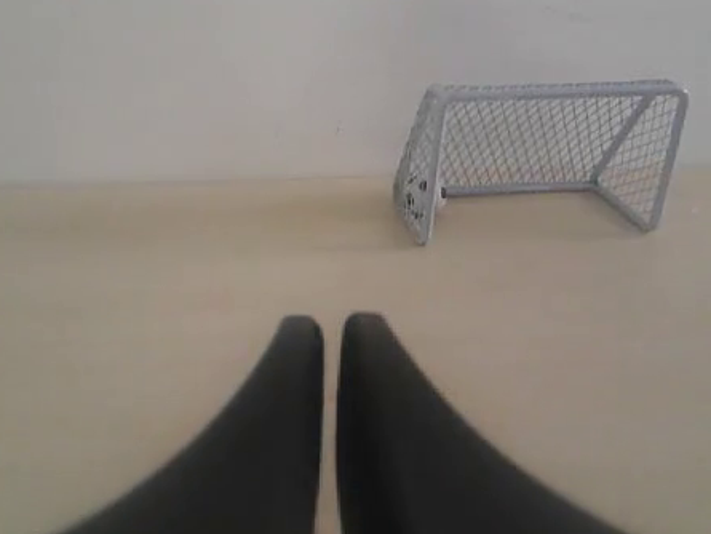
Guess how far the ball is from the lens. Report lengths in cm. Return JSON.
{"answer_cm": 61.1}
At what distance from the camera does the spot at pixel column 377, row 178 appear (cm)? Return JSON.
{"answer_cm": 71.4}
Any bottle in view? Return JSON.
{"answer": false}
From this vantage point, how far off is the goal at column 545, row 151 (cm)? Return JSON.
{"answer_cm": 69.5}
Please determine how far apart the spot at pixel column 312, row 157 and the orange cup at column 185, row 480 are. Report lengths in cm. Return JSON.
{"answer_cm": null}
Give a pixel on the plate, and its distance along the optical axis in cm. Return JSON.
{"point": null, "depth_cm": null}
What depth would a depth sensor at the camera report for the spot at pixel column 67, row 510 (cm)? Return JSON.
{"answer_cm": 37.1}
